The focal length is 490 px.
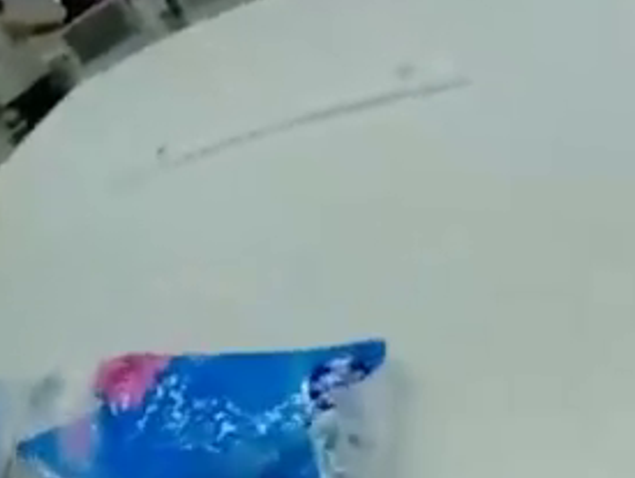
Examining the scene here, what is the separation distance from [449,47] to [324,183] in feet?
0.598

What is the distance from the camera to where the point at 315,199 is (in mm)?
257

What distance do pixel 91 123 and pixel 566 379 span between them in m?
0.670

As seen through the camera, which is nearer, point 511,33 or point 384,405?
point 384,405

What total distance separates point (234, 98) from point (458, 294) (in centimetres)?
32.5

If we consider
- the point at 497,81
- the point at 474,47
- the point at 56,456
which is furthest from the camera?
the point at 474,47

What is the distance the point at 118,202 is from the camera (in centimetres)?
36.5

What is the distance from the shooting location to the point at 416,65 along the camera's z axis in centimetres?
34.6

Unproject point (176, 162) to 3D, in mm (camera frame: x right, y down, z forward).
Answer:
(-110, -62, 371)

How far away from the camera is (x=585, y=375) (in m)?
0.132

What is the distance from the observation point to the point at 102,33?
2.462m

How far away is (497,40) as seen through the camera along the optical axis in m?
0.343

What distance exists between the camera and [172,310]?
233 millimetres

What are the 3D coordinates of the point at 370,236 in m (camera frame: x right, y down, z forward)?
(0.024, -0.001, 0.218)

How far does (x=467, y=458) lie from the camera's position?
0.419 feet

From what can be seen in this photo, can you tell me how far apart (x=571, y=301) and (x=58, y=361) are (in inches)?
10.17

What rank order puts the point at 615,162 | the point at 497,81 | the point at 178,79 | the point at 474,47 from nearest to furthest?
the point at 615,162
the point at 497,81
the point at 474,47
the point at 178,79

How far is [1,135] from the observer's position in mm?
3191

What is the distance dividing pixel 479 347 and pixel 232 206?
175mm

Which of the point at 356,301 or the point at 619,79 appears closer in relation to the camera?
the point at 356,301

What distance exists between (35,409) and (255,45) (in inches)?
19.26

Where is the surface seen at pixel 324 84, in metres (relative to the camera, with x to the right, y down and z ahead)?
(0.004, -0.124, 0.376)

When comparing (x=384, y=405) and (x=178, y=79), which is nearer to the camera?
(x=384, y=405)
